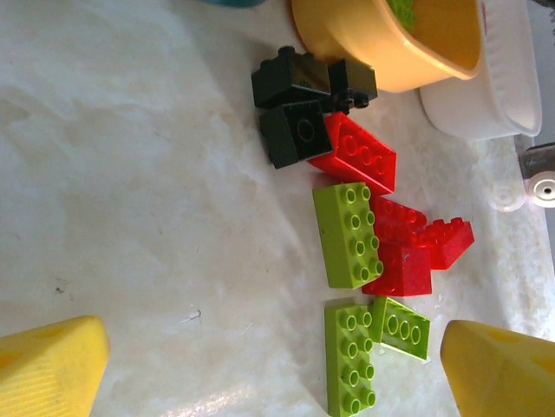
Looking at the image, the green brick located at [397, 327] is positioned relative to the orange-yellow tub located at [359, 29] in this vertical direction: down.
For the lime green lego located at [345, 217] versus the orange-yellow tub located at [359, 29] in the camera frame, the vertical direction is down.
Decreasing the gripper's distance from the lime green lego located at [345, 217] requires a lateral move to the right.
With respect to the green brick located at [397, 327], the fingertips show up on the left side of the frame.
